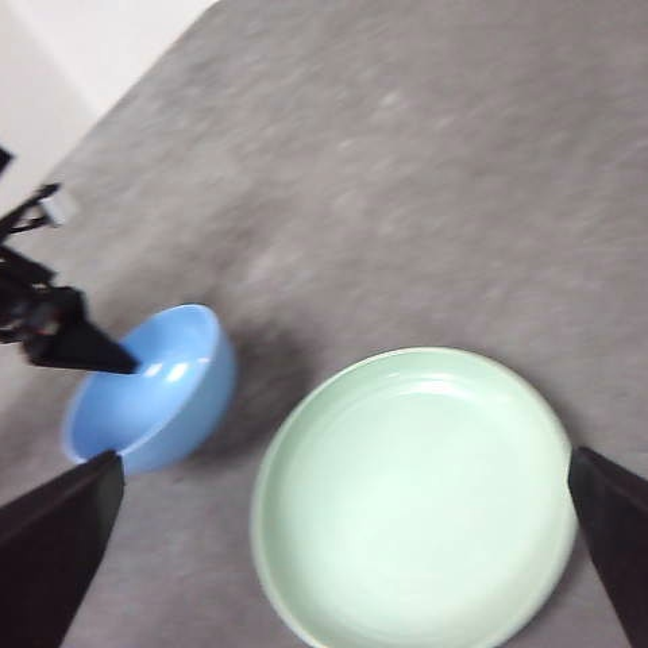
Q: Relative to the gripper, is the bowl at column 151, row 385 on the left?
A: yes
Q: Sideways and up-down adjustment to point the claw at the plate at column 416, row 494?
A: 1.8 inches to the right, 6.8 inches down
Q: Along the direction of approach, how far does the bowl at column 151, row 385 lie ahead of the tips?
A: around 13.1 inches
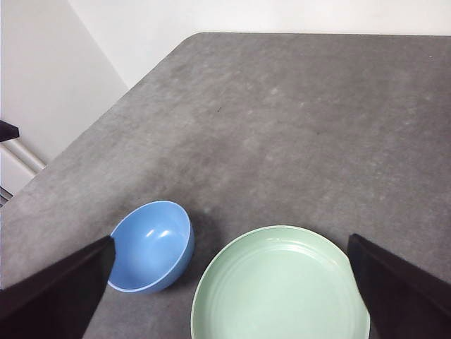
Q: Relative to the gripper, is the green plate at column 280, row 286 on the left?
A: no
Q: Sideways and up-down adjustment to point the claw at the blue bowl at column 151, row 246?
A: 4.8 inches to the left, 8.5 inches down
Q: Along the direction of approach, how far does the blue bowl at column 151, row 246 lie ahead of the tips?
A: around 12.1 inches
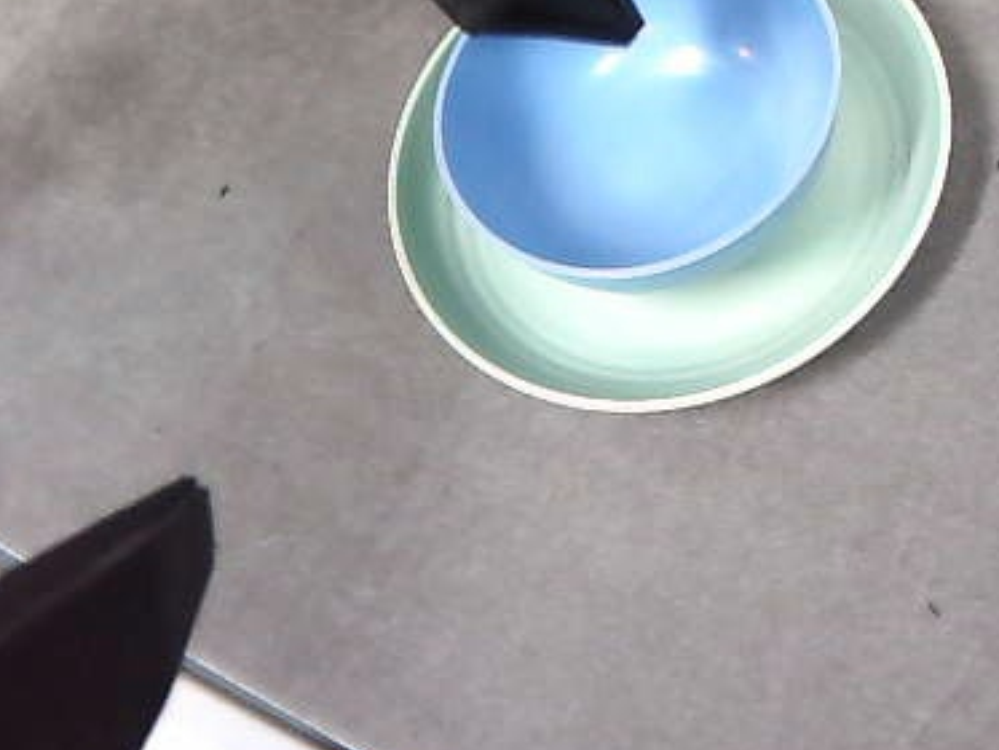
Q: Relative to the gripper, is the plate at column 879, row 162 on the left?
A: no
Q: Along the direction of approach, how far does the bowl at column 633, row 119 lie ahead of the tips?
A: around 13.0 inches
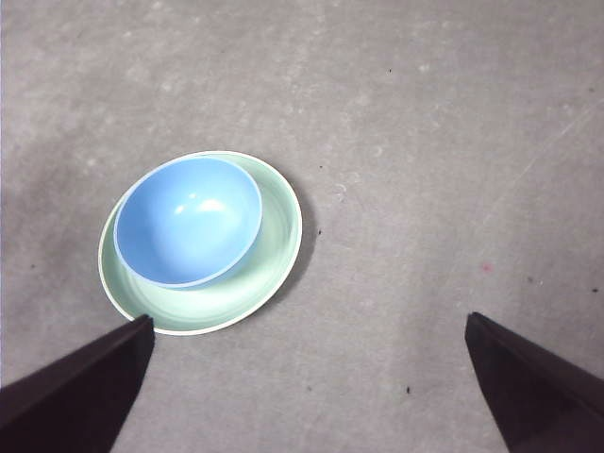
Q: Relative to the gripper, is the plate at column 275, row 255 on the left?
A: yes
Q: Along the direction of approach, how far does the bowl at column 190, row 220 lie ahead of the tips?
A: around 12.5 inches
